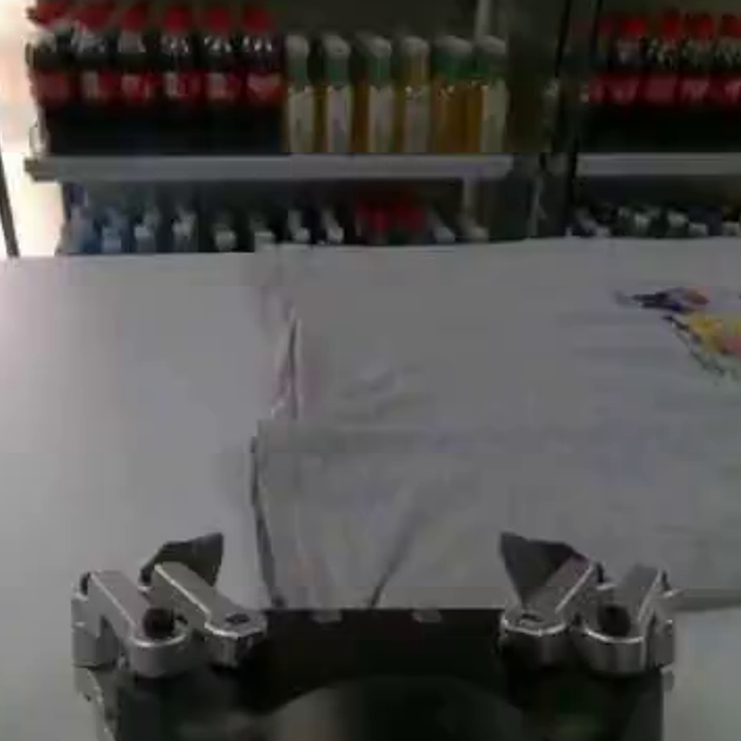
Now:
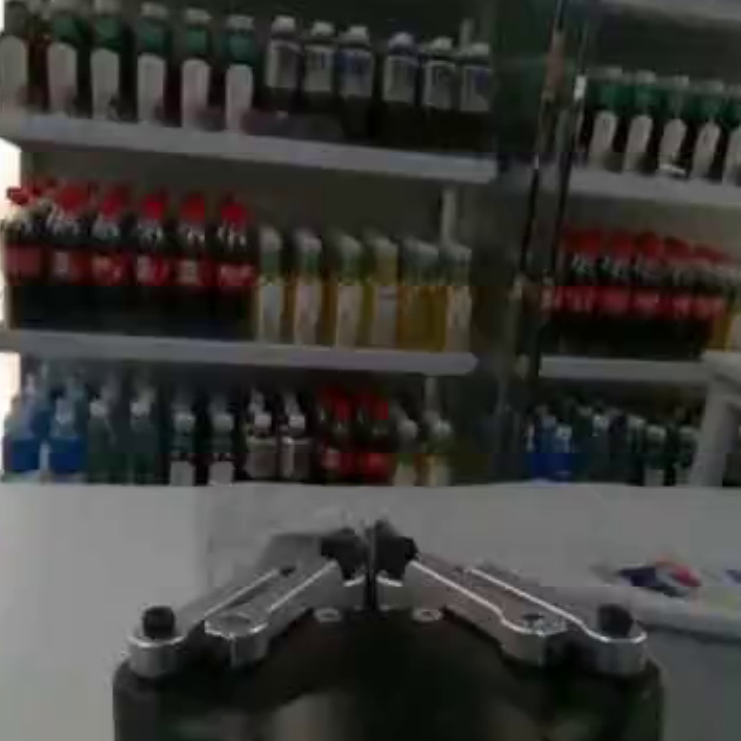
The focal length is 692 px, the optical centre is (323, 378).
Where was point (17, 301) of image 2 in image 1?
[53, 128]
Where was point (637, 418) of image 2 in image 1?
[679, 215]
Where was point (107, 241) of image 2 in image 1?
[133, 57]
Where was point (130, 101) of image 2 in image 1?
out of view
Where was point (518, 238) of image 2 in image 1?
[556, 29]
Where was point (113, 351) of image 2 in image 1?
[151, 174]
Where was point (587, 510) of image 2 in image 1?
[611, 257]
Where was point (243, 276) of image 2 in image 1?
[272, 87]
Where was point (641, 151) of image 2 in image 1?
out of view
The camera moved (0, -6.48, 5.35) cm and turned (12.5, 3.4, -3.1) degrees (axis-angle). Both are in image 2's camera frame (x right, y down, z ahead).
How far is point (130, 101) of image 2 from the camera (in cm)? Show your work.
Match in image 1: out of view, so can't triangulate
Depth by eye ≈ 117.4 cm
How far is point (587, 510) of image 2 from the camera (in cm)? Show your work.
Match in image 1: (611, 257)
Lens distortion: small
Corrected for the turn = (611, 257) rotated by (-12.5, -3.4, 3.1) degrees = (563, 424)
Shift in y = 424 − 510 = -86 px
Pixels from centre = 424 − 378 = 46 px
Depth = (focal length × move down − pixels from centre × move ahead) ÷ shift = (692 × (-6.48) − 46 × 5.35) ÷ (-86) = (-4484.16 − 246.1) ÷ (-86) = -4730.26 ÷ (-86) = 55.0 cm
